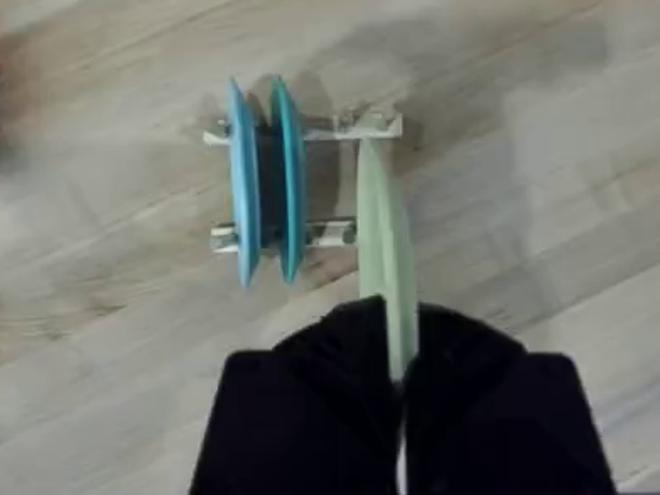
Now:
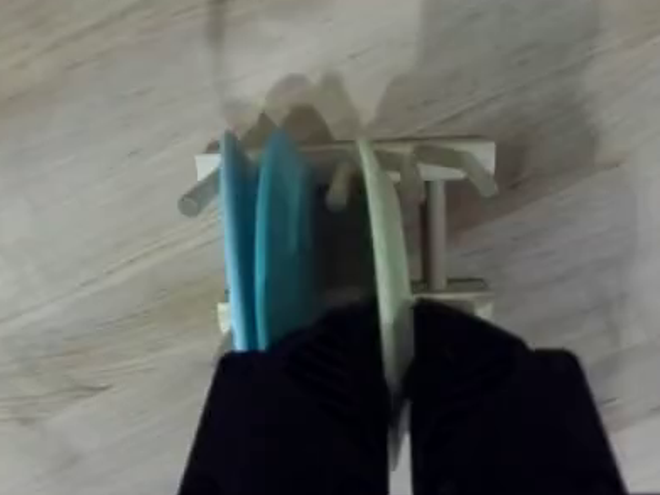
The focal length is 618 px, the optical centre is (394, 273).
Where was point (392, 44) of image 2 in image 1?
[333, 55]
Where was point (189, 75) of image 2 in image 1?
[199, 74]
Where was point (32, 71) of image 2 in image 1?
[93, 71]
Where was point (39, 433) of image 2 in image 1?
[64, 348]
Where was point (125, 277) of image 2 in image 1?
[144, 217]
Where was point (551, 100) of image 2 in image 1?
[437, 91]
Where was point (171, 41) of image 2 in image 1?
[188, 52]
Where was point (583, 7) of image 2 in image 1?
[452, 33]
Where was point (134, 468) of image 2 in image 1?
[136, 378]
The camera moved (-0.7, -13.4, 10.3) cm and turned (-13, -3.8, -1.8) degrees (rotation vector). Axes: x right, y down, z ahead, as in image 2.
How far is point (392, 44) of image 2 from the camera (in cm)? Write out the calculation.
Same point in image 1: (333, 55)
Lens distortion: small
With the camera's turn undone = (333, 55) rotated by (13, 3.8, 1.8) degrees = (380, -120)
Shift in y = -120 - 44 = -164 px
Pixels from centre = -120 - 273 = -393 px
Depth = (focal length * move down - pixels from centre * move ahead) / shift = (618 * (-13.4) - (-393) * 10.3) / (-164) = (-8281.2 - (-4047.9)) / (-164) = -4233.3 / (-164) = 25.8 cm
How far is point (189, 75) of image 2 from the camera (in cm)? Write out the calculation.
Same point in image 1: (199, 74)
Lens distortion: small
With the camera's turn undone = (199, 74) rotated by (13, 3.8, 1.8) degrees = (234, -96)
Shift in y = -96 - 75 = -171 px
Pixels from centre = -96 - 273 = -369 px
Depth = (focal length * move down - pixels from centre * move ahead) / shift = (618 * (-13.4) - (-369) * 10.3) / (-171) = (-8281.2 - (-3800.7)) / (-171) = -4480.5 / (-171) = 26.2 cm
